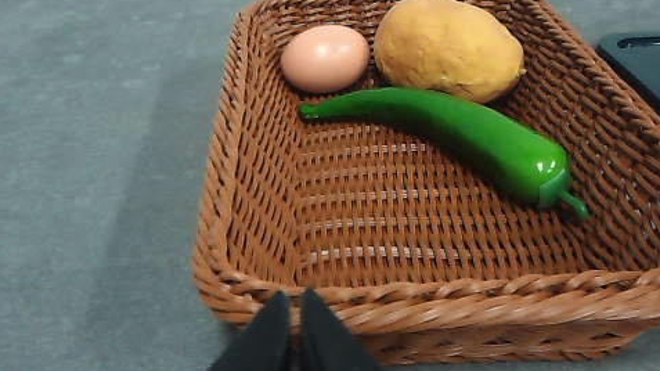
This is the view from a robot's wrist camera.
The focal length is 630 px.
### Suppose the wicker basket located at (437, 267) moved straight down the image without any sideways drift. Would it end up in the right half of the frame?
Yes.

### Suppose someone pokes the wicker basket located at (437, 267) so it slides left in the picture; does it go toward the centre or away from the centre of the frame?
Toward the centre.

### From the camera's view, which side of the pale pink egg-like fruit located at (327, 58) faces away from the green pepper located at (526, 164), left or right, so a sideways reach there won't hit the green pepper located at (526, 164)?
Left.

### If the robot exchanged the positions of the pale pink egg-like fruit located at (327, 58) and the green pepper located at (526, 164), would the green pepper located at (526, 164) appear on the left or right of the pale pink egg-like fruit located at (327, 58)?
Left.

